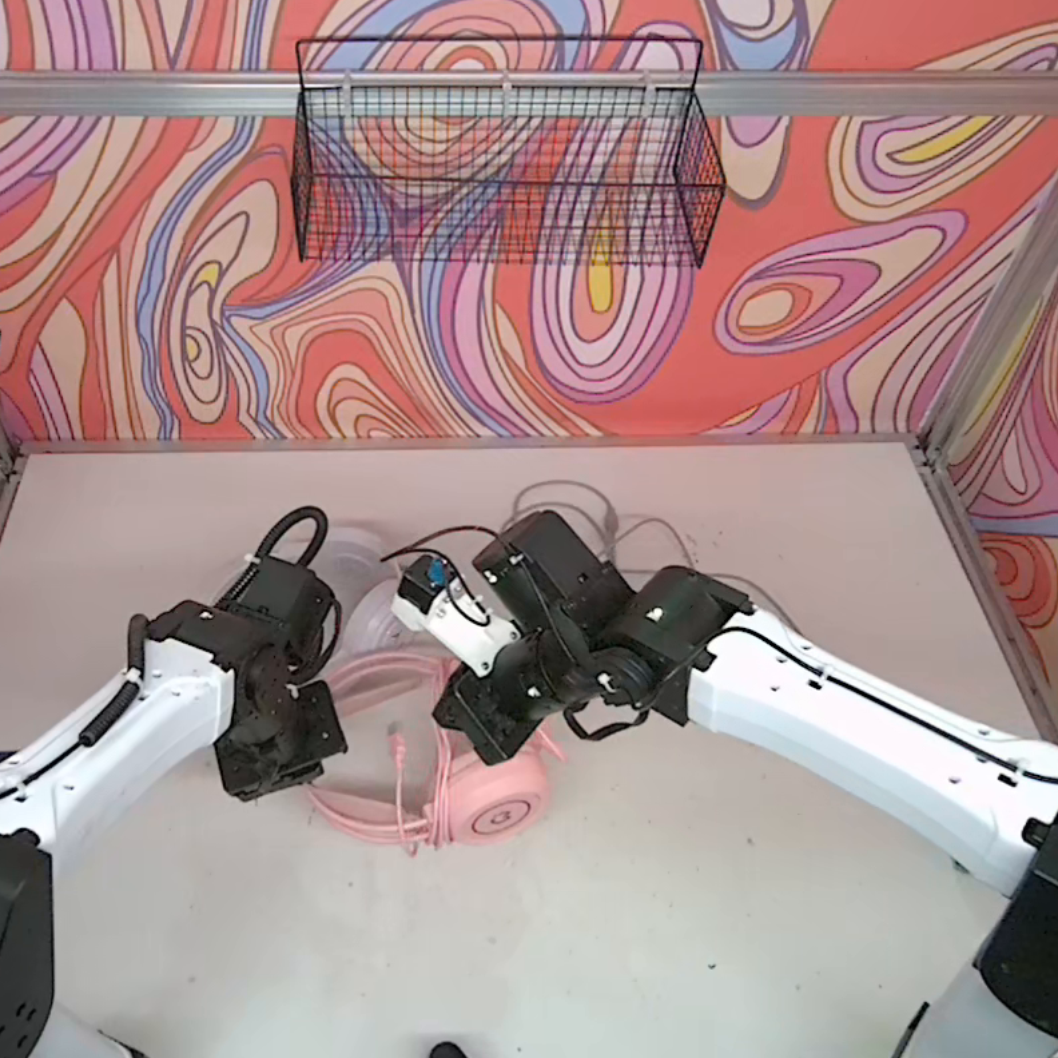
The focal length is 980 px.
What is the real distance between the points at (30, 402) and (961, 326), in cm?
114.1
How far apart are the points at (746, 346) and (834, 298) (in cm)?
11.0
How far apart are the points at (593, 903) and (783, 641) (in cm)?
43.3
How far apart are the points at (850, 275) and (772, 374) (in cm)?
14.8
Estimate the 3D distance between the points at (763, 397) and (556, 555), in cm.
75.7
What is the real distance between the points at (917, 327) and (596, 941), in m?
0.819
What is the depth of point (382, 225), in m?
1.058
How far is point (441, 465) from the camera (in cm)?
128.5
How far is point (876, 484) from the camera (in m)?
1.224
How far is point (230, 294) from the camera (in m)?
1.117
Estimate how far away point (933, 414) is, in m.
1.271
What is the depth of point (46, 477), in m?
1.252
